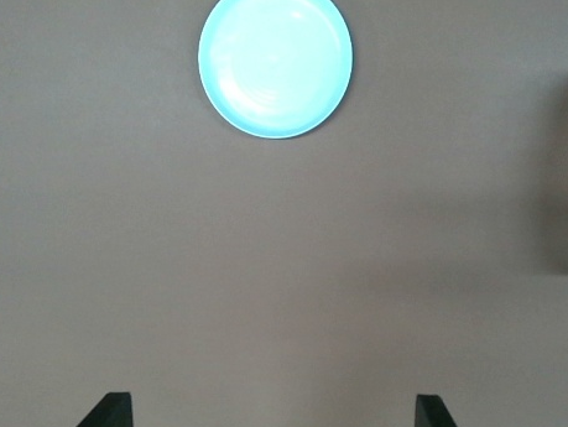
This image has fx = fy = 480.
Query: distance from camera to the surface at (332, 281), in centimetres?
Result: 64.0 cm
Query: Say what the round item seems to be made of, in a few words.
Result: Probably smooth, glossy plastic
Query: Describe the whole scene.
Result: A glossy, pale turquoise round plate sits on a plain grey surface, near the top edge of the photo. Two dark gripper fingertips poke in at the bottom, and a soft shadow falls on the right side.
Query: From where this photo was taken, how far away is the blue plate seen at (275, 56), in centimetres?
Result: 59.8 cm
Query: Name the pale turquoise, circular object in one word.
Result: Plate
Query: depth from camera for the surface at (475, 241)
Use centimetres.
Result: 61.7 cm
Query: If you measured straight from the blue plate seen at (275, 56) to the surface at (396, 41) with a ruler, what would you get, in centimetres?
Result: 14.9 cm
